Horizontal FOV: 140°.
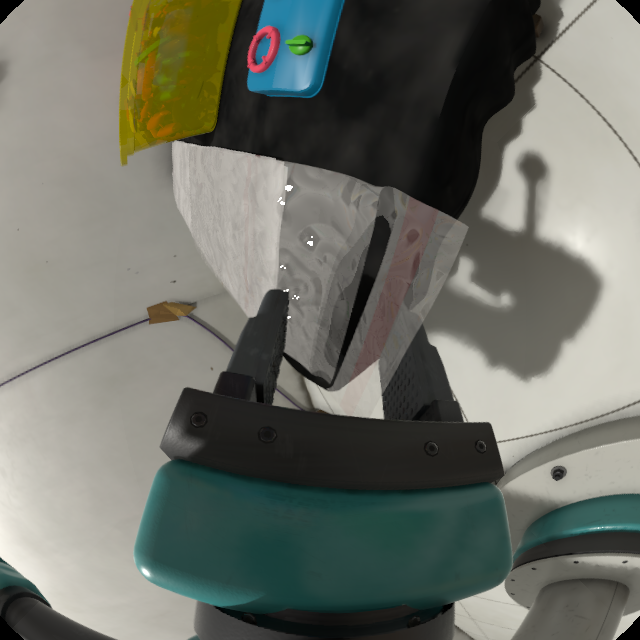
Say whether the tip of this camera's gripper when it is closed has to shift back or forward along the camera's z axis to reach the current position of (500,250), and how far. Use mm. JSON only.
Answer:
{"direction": "forward", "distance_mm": 127}

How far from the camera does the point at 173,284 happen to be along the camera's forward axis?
0.52 metres

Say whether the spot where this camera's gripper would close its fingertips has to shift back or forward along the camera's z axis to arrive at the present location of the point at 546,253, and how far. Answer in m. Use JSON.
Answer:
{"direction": "forward", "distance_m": 0.081}

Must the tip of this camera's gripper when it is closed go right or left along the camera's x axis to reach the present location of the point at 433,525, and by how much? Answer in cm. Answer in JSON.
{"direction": "right", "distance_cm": 1.7}

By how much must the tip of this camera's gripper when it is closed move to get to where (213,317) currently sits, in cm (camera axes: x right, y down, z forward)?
(-28.2, -1.1, 50.3)

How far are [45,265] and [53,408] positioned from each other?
358 mm

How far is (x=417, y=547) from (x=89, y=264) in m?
0.55

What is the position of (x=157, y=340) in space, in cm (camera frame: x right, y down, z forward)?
(-39.0, 4.9, 54.7)

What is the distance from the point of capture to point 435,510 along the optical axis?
4.6 centimetres

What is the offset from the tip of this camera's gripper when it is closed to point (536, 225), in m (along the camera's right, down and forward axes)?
(0.233, -0.111, 0.080)

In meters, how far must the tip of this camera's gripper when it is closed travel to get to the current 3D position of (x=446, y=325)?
0.29

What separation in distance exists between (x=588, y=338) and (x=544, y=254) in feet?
0.38

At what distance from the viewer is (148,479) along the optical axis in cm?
48.7

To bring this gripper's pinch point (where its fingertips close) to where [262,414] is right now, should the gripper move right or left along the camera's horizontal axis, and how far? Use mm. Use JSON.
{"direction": "left", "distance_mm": 24}

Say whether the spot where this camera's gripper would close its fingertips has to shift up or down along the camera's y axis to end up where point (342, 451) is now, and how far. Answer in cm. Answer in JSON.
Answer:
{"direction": "down", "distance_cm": 2.7}

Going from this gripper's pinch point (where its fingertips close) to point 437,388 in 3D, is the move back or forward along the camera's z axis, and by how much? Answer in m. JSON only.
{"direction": "back", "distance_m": 0.046}

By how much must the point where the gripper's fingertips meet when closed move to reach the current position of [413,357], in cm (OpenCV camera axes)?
(2.7, 1.0, -3.4)

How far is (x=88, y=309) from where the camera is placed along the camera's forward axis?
0.39 m

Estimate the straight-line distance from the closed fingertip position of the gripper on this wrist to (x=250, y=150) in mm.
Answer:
137

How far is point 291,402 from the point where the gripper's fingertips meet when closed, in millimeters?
665
